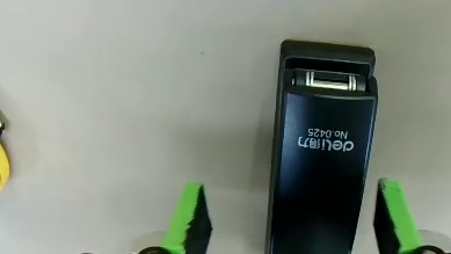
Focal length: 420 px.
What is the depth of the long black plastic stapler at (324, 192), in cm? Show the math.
Physical size ≈ 2.8 cm
Opposite edges: (270, 188), (361, 195)
Size in the image = √((361 - 270)² + (195 - 188)²) = 91 px
Distance = focal length × physical size / size in the image = 420 × 2.8 / 91 = 12.9 cm
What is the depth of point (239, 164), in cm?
17.4
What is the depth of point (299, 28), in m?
0.144
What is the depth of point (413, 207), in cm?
18.4
